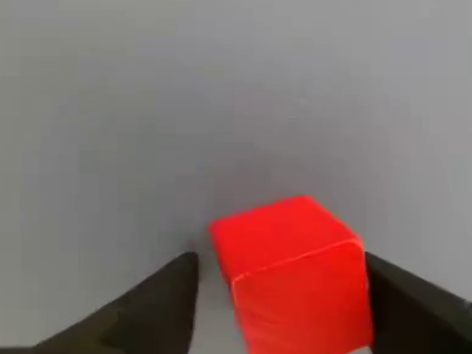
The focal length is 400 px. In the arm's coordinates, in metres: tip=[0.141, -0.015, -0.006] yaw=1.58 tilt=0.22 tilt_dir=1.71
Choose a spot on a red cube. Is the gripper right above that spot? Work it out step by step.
Red cube: pixel (294, 282)
Spot straight below the gripper: (272, 266)
Offset right in the picture ≈ -0.005 m, ignoring height (the point only appears right of the landing spot because of the viewpoint)
Offset up in the picture ≈ 0.013 m, ignoring height (the point only appears below the landing spot because of the viewpoint)
Picture right, in the arm's axes = (cos(yaw), sin(yaw)) = (cos(1.58), sin(1.58)) = (-0.009, 1.000)
Picture up, in the arm's axes = (-sin(yaw), cos(yaw)) = (-1.000, -0.009)
Move = offset right · picture right + offset up · picture up = -0.005 · (-0.009, 1.000) + 0.013 · (-1.000, -0.009) = (-0.013, -0.005) m
New position = tip + move = (0.141, -0.015) + (-0.013, -0.005) = (0.128, -0.020) m
Length of the move = √((-0.013)² + (-0.005)²) = 0.014 m
Lined up (within 0.02 m)? 0.014 < 0.02, so yes
